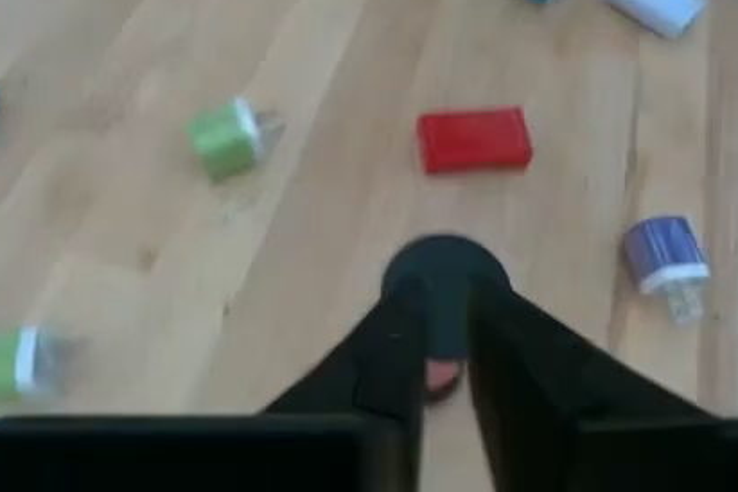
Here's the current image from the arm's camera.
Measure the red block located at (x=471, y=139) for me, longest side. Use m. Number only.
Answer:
0.063
